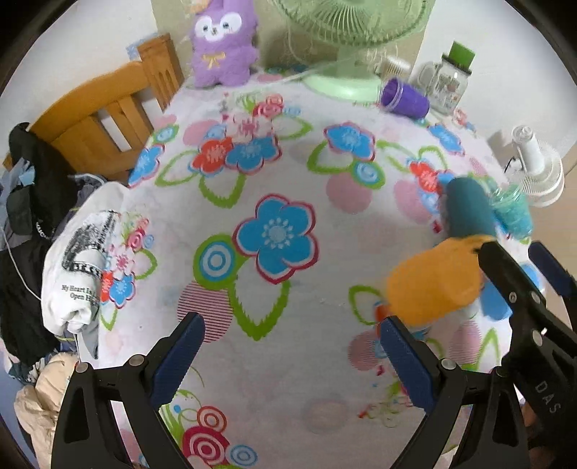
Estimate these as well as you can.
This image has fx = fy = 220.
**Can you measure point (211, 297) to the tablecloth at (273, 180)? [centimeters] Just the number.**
14.7

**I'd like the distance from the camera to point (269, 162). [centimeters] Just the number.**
26.0

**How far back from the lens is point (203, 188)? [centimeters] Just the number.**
24.4

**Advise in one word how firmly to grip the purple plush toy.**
Gently

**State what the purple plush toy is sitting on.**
The floral tablecloth

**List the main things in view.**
There is a floral tablecloth on a table, a purple plush toy, a green fan, a purple cup, a clear bottle with a green cap, an orange object, a wooden chair and some clothes.

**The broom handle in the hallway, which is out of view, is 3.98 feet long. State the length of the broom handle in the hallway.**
The broom handle is 3.98 feet long.

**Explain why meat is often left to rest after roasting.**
Resting lets the juices settle back through the meat so that fewer run out when it is cut.

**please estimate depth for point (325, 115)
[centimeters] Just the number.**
30.0

